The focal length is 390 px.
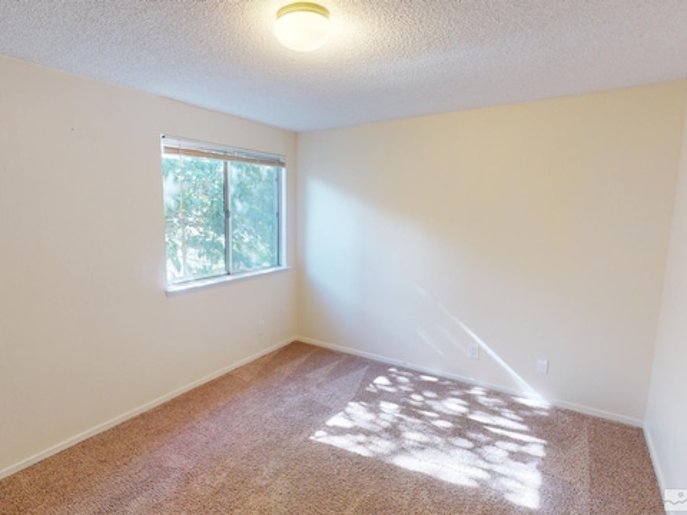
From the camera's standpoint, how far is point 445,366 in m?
3.43

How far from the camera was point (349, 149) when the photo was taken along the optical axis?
362 cm

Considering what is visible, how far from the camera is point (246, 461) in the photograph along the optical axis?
2.15m

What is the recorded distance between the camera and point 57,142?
2.01 m

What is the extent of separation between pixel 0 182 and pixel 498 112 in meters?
3.16

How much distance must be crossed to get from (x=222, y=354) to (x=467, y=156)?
2552 millimetres

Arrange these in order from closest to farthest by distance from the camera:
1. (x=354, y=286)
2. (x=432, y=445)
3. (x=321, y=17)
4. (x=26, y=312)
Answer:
(x=321, y=17) → (x=26, y=312) → (x=432, y=445) → (x=354, y=286)

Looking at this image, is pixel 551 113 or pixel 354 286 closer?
pixel 551 113

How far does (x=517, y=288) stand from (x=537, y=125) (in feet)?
3.82

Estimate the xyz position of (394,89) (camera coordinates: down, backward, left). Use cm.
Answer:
(-105, -249, -30)

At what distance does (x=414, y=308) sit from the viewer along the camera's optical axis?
3.50 m

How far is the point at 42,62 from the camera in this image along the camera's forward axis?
1851 millimetres

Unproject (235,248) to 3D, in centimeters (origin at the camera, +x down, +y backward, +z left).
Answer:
(-8, -338, 97)

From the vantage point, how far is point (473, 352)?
3.30 m

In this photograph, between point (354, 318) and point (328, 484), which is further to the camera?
point (354, 318)

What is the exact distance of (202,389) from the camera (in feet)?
9.69

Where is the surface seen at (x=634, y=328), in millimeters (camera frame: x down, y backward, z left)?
(457, -2752, -1849)

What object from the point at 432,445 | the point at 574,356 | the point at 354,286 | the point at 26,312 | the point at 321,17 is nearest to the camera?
the point at 321,17

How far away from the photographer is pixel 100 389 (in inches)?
91.7

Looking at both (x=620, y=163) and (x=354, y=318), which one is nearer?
(x=620, y=163)

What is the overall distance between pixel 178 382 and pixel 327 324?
62.8 inches

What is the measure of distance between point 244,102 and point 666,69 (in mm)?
2447

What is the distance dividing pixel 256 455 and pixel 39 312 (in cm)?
147
